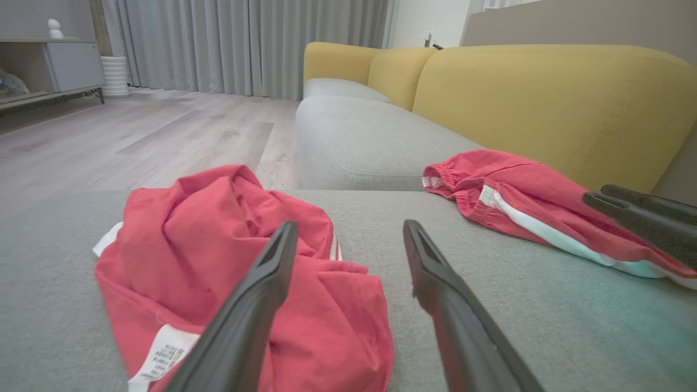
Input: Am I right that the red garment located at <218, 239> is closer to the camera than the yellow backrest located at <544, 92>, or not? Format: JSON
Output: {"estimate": true}
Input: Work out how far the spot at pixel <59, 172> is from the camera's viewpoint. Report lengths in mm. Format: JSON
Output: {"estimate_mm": 1081}
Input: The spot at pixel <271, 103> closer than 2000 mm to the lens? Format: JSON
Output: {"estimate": false}
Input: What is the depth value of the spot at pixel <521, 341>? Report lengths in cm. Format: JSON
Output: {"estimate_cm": 18.9}
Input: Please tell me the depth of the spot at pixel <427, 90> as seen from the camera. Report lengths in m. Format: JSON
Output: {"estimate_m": 1.409}
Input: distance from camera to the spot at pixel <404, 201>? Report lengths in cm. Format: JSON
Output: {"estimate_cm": 38.2}
